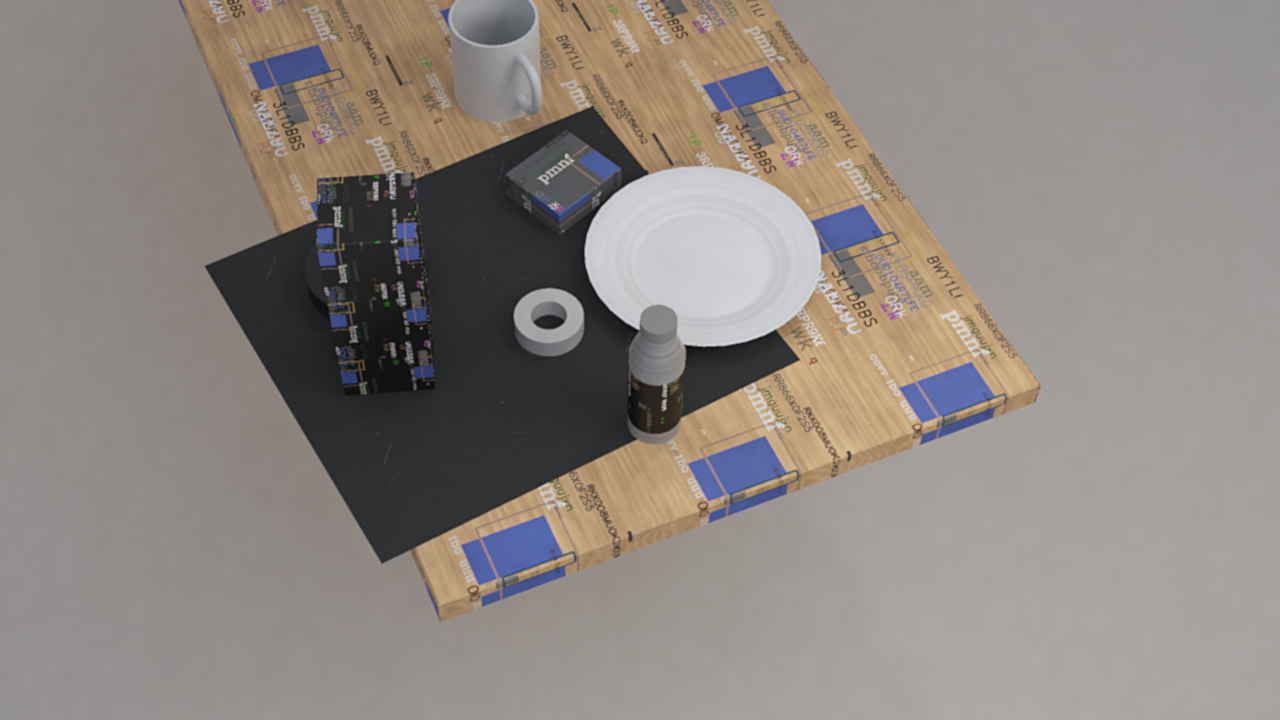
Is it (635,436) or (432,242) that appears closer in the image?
(635,436)

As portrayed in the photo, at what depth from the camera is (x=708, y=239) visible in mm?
1645

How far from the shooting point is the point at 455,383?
1.546 meters

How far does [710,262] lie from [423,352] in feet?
0.950

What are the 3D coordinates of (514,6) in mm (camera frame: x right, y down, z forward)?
(-121, -340, 1722)

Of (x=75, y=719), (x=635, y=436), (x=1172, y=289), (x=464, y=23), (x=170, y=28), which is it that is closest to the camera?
(x=635, y=436)

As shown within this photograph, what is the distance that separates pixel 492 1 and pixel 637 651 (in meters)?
0.792

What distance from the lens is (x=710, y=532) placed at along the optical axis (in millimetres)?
2196

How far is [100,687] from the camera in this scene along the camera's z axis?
2054 millimetres

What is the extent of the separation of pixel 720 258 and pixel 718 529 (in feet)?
2.105

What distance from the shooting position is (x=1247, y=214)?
2531mm

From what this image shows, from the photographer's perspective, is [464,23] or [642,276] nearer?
[642,276]

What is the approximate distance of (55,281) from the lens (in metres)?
2.416

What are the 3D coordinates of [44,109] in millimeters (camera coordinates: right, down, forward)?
(-867, -365, 2611)

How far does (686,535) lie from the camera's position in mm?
2193

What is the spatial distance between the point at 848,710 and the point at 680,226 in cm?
69.0

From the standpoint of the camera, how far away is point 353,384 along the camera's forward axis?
4.997ft

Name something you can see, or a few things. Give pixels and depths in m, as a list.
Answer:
- plate (704, 253): 1.635 m
